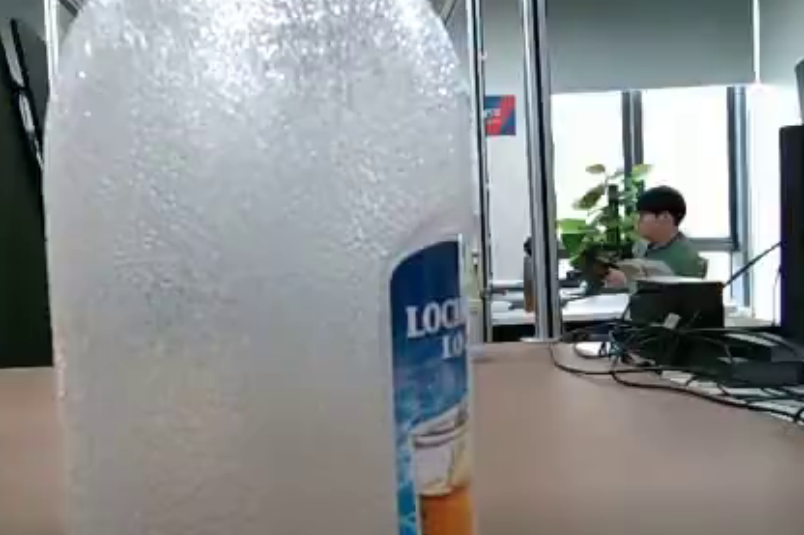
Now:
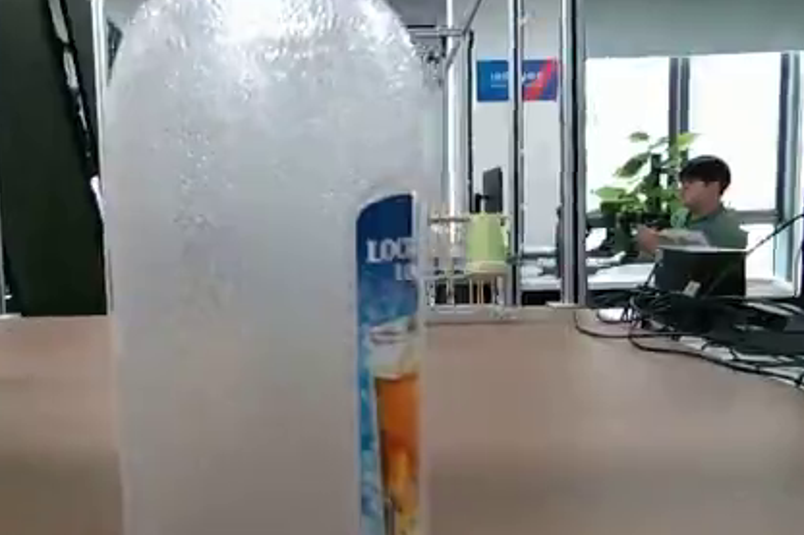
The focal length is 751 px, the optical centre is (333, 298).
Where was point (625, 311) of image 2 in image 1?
[603, 346]
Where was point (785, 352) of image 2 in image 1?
[772, 384]
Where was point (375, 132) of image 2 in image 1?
[408, 152]
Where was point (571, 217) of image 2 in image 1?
[542, 250]
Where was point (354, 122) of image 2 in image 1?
[381, 139]
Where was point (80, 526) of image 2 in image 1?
out of view
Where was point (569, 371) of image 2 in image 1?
[557, 412]
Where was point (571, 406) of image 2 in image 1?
[567, 452]
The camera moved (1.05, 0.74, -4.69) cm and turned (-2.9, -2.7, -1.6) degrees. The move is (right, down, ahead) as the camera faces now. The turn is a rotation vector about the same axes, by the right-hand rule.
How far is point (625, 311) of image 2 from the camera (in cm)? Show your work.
Match in image 1: (603, 346)
Lens distortion: small
Corrected for the turn = (603, 346) rotated by (2.9, 2.7, 1.6) degrees = (642, 317)
Shift in x = 642 - 625 = 17 px
Pixels from centre = 642 - 333 = 309 px
Depth = (focal length * move right - pixels from centre * move ahead) / shift = (751 * 1.05 - 309 * (-4.69)) / 17 = (788.55 - (-1449.21)) / 17 = 2237.76 / 17 = 131.6 cm
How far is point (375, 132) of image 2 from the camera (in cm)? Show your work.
Match in image 1: (408, 152)
Lens distortion: small
Corrected for the turn = (408, 152) rotated by (2.9, 2.7, 1.6) degrees = (450, 114)
Shift in x = 450 - 375 = 75 px
Pixels from centre = 450 - 333 = 117 px
Depth = (focal length * move right - pixels from centre * move ahead) / shift = (751 * 1.05 - 117 * (-4.69)) / 75 = (788.55 - (-548.73)) / 75 = 1337.28 / 75 = 17.8 cm
